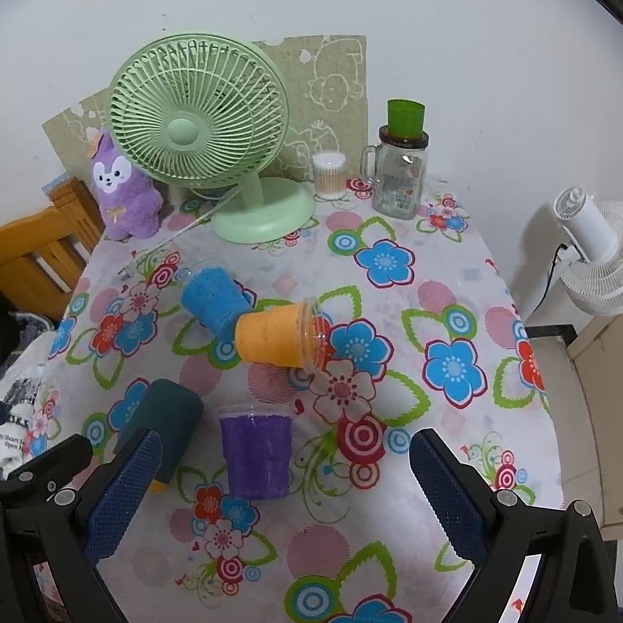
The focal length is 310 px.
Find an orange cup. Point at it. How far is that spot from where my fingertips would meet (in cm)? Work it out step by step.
Where the fingertips would meet: at (287, 429), depth ~ 12.9 cm
Orange cup: at (280, 335), depth ~ 29.4 cm
Ahead = object depth - fingertip depth = 29.4 - 12.9 = 16.5 cm
Right of the fingertips ~ -0.5 cm
Down from the fingertips ~ -4.4 cm
Straight-line distance = sqrt(ahead**2 + right**2 + down**2) = sqrt(16.5**2 + (-0.5)**2 + (-4.4)**2) = 17.1 cm
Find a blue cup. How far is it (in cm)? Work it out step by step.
Pixel: (215, 301)
Opposite edges: (200, 323), (238, 283)
Span in pixels = sqrt((238 - 200)**2 + (323 - 283)**2) = 55 px
Actual span ~ 6.4 cm
Distance = focal length * actual span / span in pixels = 310 * 6.4 / 55 = 36.1 cm
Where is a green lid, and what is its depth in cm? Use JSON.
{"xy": [406, 120], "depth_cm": 30.9}
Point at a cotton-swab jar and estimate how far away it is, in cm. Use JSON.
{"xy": [330, 173], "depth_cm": 44.3}
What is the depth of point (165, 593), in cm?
22.8
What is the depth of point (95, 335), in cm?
41.4
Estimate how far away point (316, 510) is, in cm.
26.2
